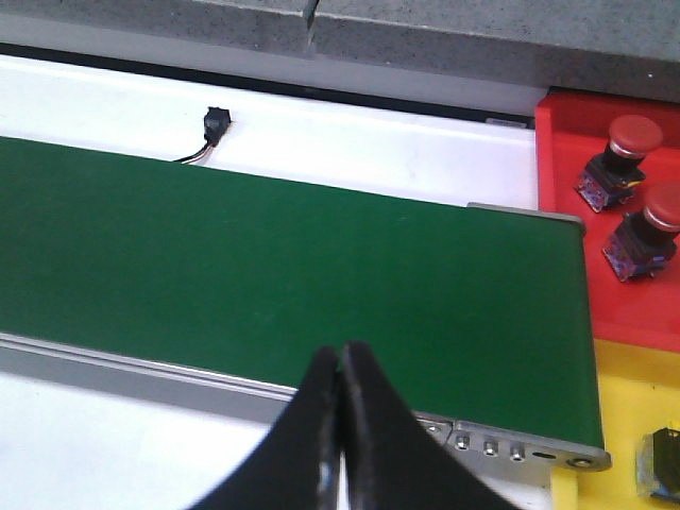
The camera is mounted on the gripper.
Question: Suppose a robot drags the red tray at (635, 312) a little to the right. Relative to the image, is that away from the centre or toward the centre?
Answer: away from the centre

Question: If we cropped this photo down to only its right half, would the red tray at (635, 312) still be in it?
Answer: yes

